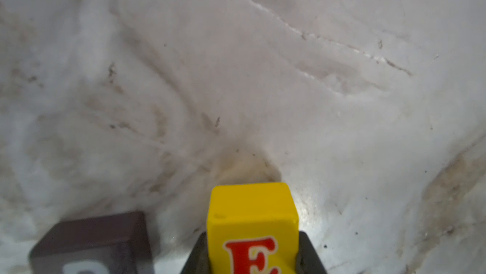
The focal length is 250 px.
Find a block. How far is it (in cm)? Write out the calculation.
Location: (253, 214)
Edge pixels: (207, 241), (298, 236)
Apparent size = sqrt((298 - 207)^2 + (241 - 236)^2) = 91 px
Real size: about 2.8 cm
Depth = focal length * real size / apparent size = 250 * 2.8 / 91 = 7.7 cm
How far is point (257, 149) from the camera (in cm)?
9.3
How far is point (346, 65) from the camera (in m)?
0.092
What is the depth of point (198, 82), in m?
0.085
